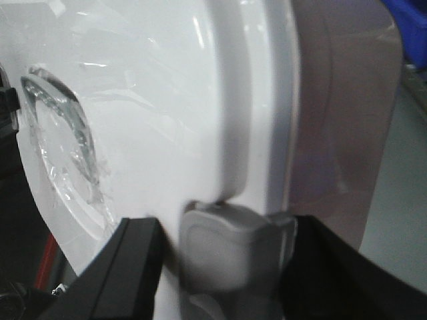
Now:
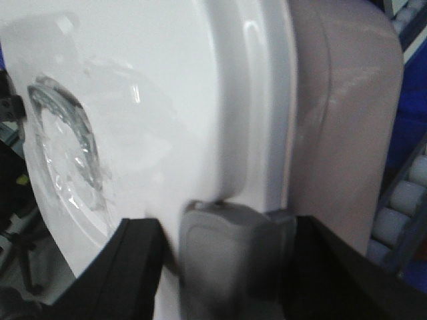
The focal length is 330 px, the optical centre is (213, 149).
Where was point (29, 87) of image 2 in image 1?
[22, 78]
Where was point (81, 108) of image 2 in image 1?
[76, 101]
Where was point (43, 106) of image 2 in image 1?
[37, 98]
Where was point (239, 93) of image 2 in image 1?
[243, 96]
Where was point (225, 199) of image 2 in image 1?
[226, 200]
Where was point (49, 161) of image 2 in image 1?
[43, 152]
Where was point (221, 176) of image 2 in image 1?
[223, 179]
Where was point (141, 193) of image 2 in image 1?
[140, 192]
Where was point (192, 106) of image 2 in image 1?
[194, 108]
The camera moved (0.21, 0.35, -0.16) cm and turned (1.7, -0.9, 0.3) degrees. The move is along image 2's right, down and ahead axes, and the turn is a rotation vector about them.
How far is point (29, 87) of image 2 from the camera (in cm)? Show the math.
In image 1: (22, 78)
Lens distortion: small
Corrected for the turn = (22, 78) rotated by (-1.7, 0.9, -0.3) degrees = (30, 90)
Parallax in y = 90 − 87 = 3 px, too small to triangulate
Depth by eye ≈ 21.0 cm
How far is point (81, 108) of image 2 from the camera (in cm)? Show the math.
In image 1: (76, 101)
Lens distortion: small
Corrected for the turn = (76, 101) rotated by (-1.7, 0.9, -0.3) degrees = (82, 112)
Parallax in y = 112 − 108 = 4 px, too small to triangulate
Depth by eye ≈ 15.7 cm
